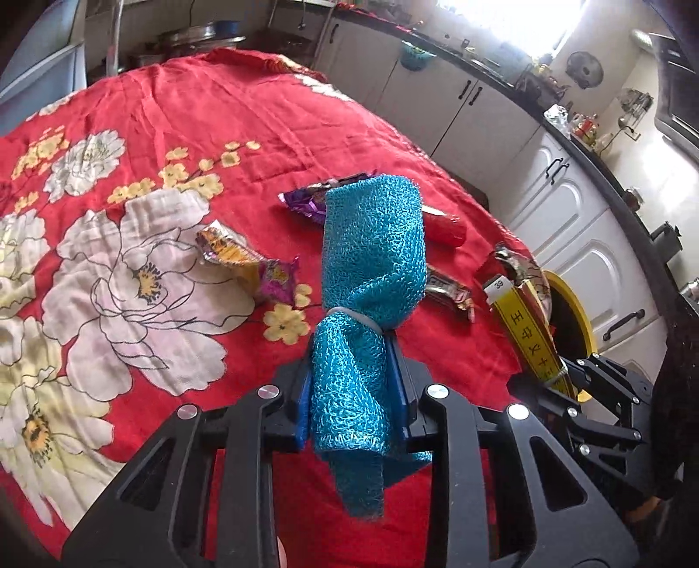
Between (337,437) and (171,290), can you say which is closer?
(337,437)

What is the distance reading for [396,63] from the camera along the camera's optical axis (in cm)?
105.1

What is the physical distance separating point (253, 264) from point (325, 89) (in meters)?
0.398

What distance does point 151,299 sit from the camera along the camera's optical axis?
133mm

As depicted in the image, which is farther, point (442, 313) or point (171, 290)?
point (442, 313)

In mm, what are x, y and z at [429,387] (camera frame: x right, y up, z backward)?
(26, -35, -79)

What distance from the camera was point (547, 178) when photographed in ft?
2.834

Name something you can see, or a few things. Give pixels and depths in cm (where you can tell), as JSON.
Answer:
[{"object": "black counter", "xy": [598, 170]}, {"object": "orange-purple wrapper", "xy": [245, 262], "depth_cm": 15.7}, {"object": "blue foam net sleeve", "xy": [371, 262]}, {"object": "red flowered tablecloth", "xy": [184, 114], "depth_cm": 23.4}]

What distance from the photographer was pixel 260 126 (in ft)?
0.844

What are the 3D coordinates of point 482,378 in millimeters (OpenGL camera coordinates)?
(106, -80, -186)

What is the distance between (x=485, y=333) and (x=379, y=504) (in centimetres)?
17.5

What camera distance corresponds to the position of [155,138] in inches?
7.82

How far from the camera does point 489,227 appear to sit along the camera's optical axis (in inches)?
12.08

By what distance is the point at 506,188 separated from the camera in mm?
1216

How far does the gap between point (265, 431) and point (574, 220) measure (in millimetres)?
990

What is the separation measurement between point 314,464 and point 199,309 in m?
0.111

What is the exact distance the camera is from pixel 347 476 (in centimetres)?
8.0

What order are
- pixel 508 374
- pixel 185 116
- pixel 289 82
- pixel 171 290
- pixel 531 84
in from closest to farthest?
pixel 171 290
pixel 508 374
pixel 185 116
pixel 289 82
pixel 531 84
